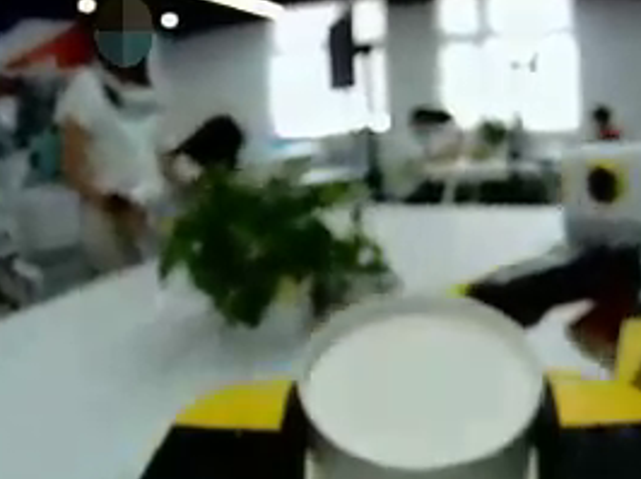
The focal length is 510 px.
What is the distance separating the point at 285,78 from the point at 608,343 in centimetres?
627.1

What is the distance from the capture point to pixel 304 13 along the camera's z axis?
593.0cm

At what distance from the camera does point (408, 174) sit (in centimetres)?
384.5

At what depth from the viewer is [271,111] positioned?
249.37 inches

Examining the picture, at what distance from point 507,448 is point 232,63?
270.54 inches

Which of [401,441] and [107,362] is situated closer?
[401,441]

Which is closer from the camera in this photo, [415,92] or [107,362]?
[107,362]

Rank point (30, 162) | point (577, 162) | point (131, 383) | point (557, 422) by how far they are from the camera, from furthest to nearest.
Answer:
point (30, 162) > point (131, 383) > point (577, 162) > point (557, 422)

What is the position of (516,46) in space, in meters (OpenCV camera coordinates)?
(2.122, -2.082, 5.020)

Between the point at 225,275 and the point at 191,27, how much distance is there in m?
6.653

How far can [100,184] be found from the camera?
149.0 centimetres

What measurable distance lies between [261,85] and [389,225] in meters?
5.014

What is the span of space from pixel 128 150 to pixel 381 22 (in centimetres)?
485.0

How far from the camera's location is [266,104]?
249.70 inches

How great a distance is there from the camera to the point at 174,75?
679.2 cm

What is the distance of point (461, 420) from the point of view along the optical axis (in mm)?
95

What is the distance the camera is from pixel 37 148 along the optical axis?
14.301ft

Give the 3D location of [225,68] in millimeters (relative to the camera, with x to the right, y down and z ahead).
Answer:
(-1312, -2220, 6494)

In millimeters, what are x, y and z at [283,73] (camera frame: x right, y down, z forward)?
(-498, -2052, 6186)

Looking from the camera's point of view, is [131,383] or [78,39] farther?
[78,39]

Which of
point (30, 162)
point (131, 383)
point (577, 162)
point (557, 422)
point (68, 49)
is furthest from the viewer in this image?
point (68, 49)

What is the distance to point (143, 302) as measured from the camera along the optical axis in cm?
114.6

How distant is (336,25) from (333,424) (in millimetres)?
2364
